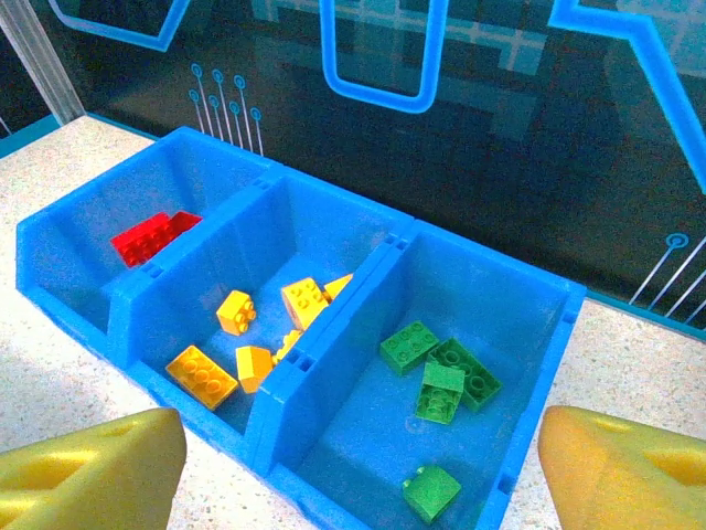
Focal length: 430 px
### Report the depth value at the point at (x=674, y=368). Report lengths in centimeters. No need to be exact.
The point at (x=674, y=368) has a depth from the camera of 41 cm.

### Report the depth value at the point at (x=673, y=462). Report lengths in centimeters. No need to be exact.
The point at (x=673, y=462) has a depth from the camera of 7 cm.

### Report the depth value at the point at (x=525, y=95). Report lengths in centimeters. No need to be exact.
The point at (x=525, y=95) has a depth from the camera of 39 cm.

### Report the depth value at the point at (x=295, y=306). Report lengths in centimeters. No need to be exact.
The point at (x=295, y=306) has a depth from the camera of 42 cm.

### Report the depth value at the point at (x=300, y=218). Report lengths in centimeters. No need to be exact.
The point at (x=300, y=218) has a depth from the camera of 46 cm.

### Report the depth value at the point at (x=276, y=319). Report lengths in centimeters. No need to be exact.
The point at (x=276, y=319) has a depth from the camera of 45 cm.

